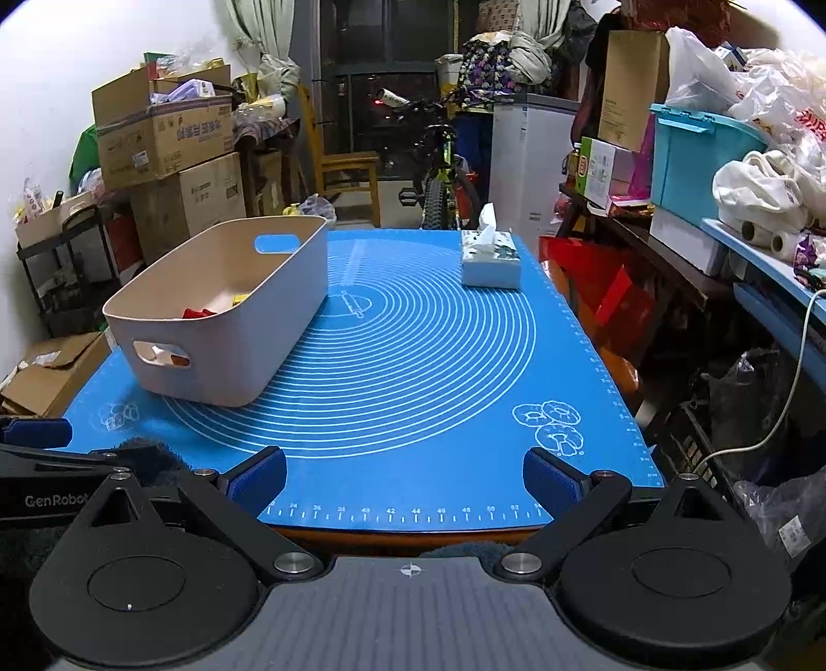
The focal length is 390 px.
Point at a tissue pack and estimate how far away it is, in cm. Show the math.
Pixel: (497, 269)
Edge pixels: (461, 260), (520, 260)
Apparent span = 520 - 461 = 59 px
Actual span: about 9.1 cm
Distance = focal length * actual span / apparent span = 390 * 9.1 / 59 = 60.2 cm
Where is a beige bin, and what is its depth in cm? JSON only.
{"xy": [222, 360], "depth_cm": 32.7}
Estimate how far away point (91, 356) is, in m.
0.857
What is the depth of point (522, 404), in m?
0.384
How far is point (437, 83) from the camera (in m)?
2.636
